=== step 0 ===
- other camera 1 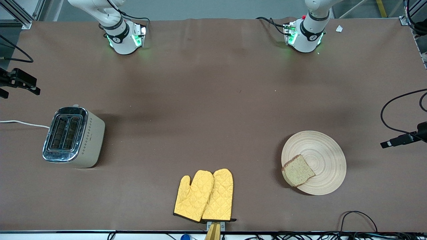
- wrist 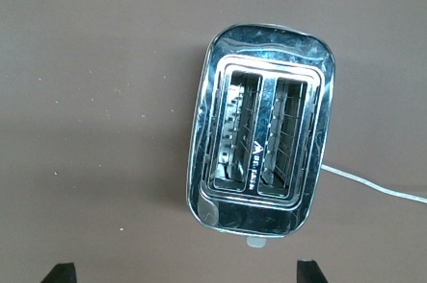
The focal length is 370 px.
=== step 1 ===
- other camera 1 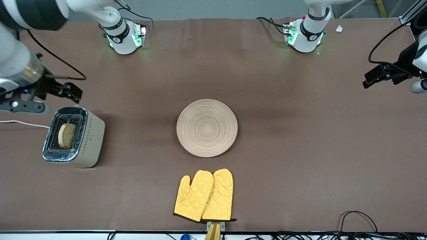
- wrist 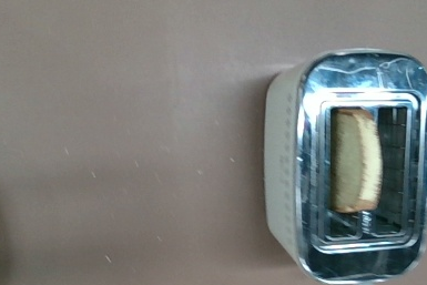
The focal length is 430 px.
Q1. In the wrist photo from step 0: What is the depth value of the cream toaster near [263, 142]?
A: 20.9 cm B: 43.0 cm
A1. B: 43.0 cm

